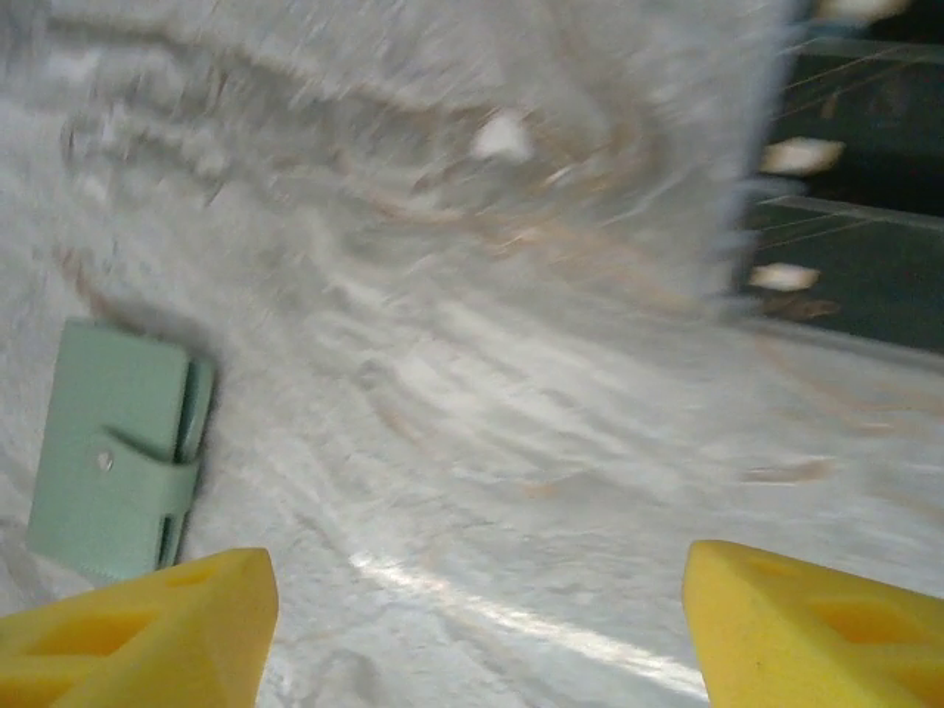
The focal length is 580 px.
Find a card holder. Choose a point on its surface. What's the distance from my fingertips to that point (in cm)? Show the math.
Where the fingertips would meet: at (480, 572), depth ≈ 9.3 cm
Card holder: at (129, 404), depth ≈ 23.8 cm
Forward = object depth - fingertip depth = 23.8 - 9.3 = 14.5 cm
Right of the fingertips ≈ -14.5 cm
Down from the fingertips ≈ -1.5 cm
Distance = sqrt(forward^2 + right^2 + down^2) = sqrt(14.5^2 + (-14.5)^2 + (-1.5)^2) = 20.6 cm
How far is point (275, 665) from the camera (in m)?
0.236
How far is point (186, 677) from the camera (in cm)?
6.8
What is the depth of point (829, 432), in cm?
17.4
